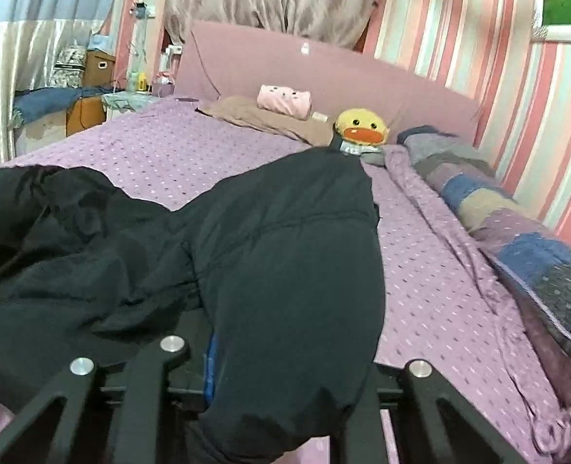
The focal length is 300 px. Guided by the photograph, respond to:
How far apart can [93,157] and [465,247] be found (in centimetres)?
111.7

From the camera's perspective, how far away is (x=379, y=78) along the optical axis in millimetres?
1545

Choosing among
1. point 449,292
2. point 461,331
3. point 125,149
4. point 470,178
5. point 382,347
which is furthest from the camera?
point 470,178

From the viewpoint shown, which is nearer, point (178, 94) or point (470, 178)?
point (470, 178)

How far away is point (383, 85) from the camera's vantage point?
1.555 meters

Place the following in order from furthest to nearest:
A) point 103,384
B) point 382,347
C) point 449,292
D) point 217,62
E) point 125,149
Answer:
1. point 217,62
2. point 125,149
3. point 449,292
4. point 382,347
5. point 103,384

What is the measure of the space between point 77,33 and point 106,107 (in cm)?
70.4

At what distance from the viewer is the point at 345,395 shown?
0.219 feet

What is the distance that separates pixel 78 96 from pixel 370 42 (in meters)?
1.884

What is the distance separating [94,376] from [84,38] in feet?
8.152

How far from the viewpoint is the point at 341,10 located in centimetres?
146.2

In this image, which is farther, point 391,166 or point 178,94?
point 178,94

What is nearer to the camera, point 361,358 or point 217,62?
point 361,358

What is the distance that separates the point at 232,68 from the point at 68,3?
4.288 ft

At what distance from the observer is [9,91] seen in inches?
36.74

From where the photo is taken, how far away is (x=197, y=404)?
2.76 inches

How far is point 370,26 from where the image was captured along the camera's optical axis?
1.494 meters

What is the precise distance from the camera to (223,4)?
57.92 inches

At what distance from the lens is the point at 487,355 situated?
477 millimetres

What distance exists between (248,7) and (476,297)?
1896 mm

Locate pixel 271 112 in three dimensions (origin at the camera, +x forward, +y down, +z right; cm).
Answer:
(152.7, -64.0, -6.4)

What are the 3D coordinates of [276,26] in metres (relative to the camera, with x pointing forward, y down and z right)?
(1.542, -1.262, -0.020)

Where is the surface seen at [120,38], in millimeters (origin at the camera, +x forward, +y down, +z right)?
(1637, -1430, -1194)
